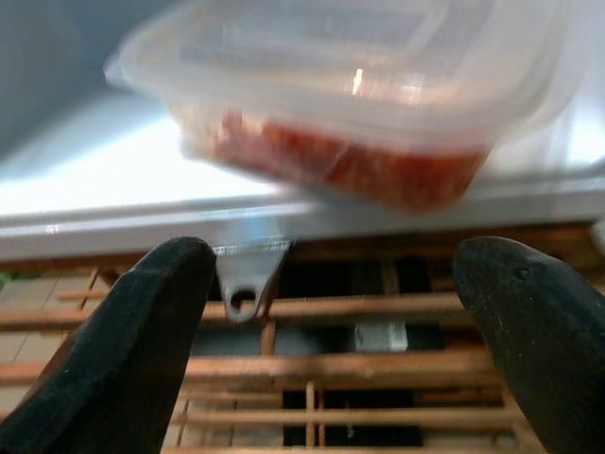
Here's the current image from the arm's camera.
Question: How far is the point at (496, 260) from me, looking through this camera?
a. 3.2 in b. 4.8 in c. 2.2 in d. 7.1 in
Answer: a. 3.2 in

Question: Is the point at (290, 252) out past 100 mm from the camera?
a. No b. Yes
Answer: b. Yes

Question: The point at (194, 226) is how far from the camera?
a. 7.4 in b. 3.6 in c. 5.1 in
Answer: a. 7.4 in

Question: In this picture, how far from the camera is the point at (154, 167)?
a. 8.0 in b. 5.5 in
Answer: a. 8.0 in

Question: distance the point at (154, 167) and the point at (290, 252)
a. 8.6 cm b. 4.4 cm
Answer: a. 8.6 cm

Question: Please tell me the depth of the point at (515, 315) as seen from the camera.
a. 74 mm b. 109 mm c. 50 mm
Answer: a. 74 mm

